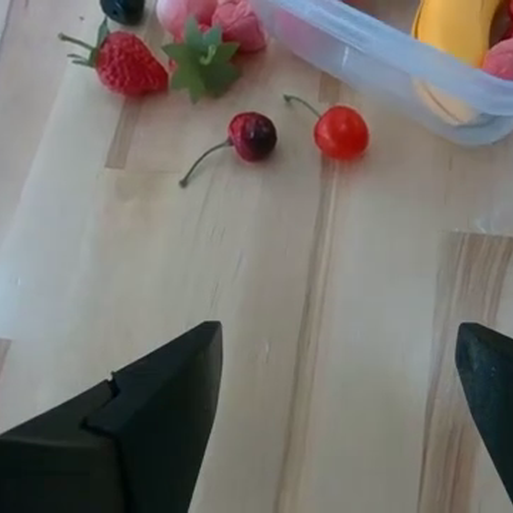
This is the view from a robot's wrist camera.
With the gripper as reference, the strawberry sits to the left.
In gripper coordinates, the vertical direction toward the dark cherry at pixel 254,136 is up.
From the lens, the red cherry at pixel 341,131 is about 21 centimetres away.
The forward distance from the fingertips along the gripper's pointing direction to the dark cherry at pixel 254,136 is 13 centimetres.
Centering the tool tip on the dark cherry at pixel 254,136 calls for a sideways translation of 3 centimetres to the left.
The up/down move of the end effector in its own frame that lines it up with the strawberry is 7 centimetres up.
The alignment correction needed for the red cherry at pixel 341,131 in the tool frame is 1 centimetre to the right and 4 centimetres up.
